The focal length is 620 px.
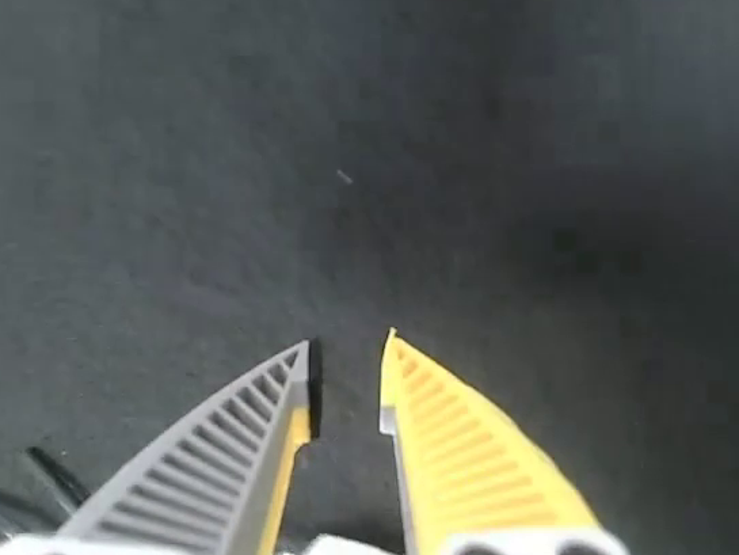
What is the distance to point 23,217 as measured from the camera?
249 mm

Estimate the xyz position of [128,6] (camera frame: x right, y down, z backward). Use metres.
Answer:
(-0.087, -0.098, -0.219)

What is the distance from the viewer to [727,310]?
14.4cm

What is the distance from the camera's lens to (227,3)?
200 millimetres

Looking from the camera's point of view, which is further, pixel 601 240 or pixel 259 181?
pixel 259 181

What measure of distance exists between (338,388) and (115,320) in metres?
0.096

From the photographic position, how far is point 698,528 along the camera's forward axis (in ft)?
0.486

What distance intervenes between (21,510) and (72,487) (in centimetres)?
3.5

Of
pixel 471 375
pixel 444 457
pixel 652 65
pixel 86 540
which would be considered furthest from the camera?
pixel 471 375

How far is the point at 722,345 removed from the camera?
14.5cm

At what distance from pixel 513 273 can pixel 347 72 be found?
0.076 meters

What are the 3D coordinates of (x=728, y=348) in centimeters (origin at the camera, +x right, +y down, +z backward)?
(8.1, 1.6, -14.4)

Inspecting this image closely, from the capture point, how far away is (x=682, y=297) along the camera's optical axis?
148mm

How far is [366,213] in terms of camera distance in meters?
0.181

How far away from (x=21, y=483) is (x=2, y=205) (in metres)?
0.117

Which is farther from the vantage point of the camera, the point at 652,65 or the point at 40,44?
the point at 40,44

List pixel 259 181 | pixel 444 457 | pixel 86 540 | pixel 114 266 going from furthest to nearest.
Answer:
pixel 114 266 → pixel 259 181 → pixel 444 457 → pixel 86 540

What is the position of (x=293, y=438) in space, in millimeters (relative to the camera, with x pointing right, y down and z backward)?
(-14, 30, -116)

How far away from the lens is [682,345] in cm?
14.8

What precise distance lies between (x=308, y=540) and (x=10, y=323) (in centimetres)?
15.8

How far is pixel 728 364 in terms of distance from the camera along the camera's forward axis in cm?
14.4

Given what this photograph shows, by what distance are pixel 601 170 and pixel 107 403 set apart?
0.189 meters

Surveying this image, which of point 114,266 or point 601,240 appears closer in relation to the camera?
point 601,240
